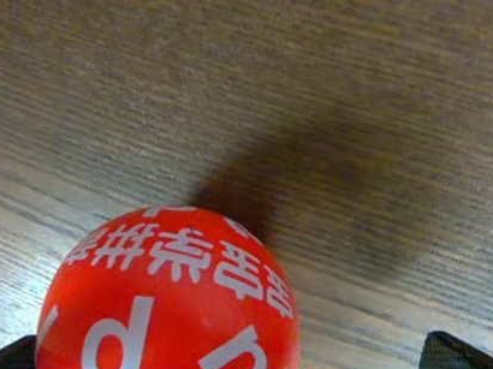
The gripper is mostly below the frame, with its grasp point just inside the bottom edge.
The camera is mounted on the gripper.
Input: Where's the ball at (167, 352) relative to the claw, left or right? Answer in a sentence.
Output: To line up with the ball at (167, 352), the gripper must shift left.
